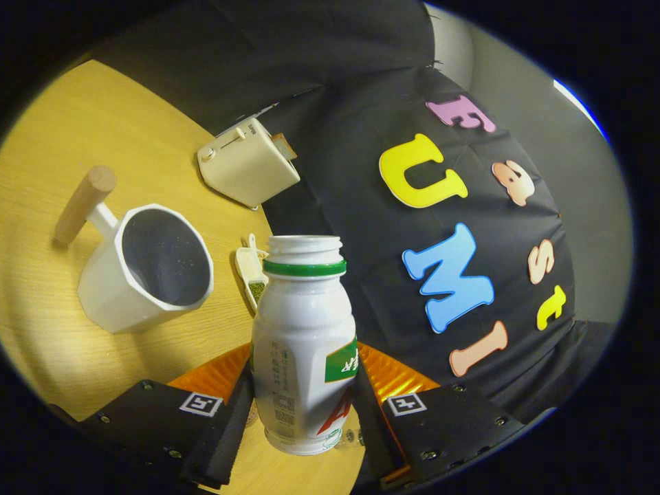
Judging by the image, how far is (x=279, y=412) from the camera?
0.087 m

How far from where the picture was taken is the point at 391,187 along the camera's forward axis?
0.674 m

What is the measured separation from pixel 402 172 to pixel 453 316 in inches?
21.75

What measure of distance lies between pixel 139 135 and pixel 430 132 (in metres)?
0.856

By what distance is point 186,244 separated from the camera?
12.9cm

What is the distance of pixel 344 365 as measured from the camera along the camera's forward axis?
9.3 cm

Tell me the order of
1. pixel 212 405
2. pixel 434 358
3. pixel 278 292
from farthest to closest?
pixel 434 358 → pixel 278 292 → pixel 212 405

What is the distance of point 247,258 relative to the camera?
0.404 metres

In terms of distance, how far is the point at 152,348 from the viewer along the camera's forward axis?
141 millimetres

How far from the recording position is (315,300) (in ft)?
0.296

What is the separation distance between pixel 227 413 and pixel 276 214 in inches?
27.69

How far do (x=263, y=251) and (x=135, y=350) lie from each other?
16.14 inches

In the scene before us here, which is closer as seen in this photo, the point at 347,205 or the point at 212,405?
the point at 212,405

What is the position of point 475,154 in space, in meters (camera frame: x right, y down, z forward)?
(0.550, -0.397, 0.639)

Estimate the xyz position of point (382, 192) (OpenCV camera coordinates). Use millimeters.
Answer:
(167, -196, 676)

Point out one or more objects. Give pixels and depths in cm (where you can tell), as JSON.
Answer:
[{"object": "white bottle", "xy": [304, 344], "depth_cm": 8.5}, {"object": "small scoop", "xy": [252, 272], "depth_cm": 39.7}, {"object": "cup", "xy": [148, 268]}, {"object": "table", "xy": [67, 137]}, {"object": "cream toaster", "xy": [246, 162], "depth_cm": 35.7}]

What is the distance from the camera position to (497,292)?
597 millimetres

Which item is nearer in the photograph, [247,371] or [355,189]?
[247,371]
